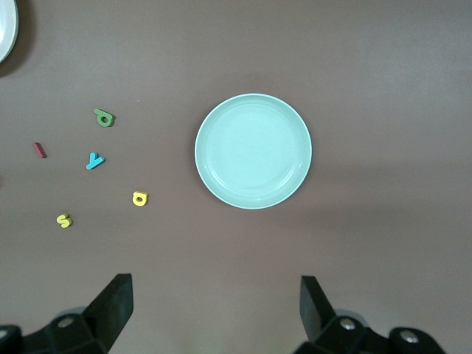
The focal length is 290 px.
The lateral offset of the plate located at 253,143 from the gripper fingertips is 4 centimetres right.
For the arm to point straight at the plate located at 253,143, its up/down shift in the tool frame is 8 centimetres up.
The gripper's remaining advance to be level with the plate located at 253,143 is 35 centimetres.
